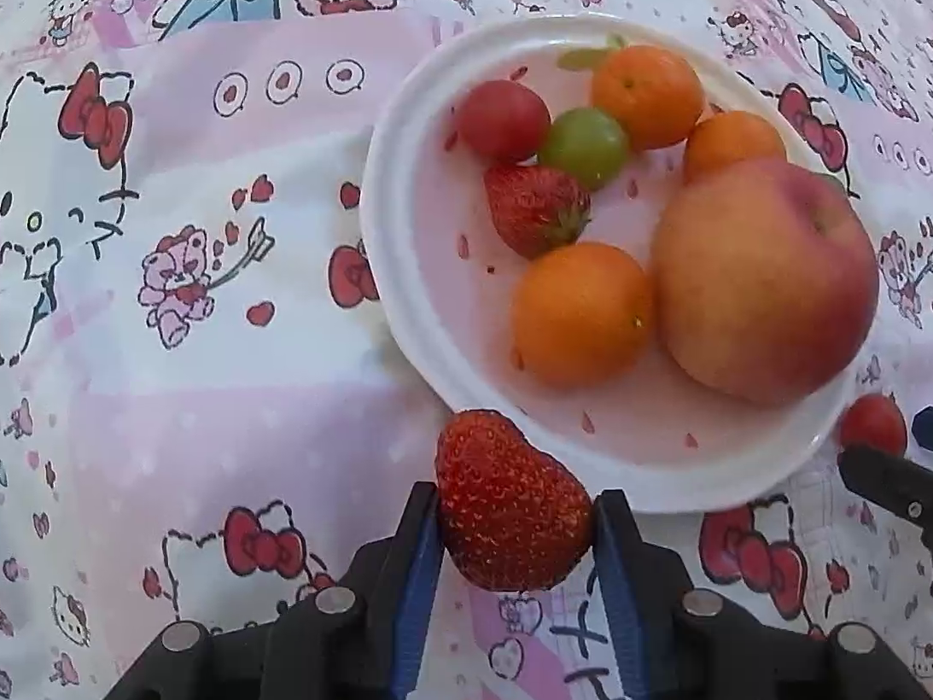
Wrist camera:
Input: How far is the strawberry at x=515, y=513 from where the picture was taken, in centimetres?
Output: 10.3cm
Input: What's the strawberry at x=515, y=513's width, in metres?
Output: 0.031m
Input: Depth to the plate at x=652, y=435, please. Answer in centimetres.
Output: 16.9cm
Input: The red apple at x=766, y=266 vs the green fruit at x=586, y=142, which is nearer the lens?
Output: the red apple
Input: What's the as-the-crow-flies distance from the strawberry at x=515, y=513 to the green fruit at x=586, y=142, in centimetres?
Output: 13.0cm
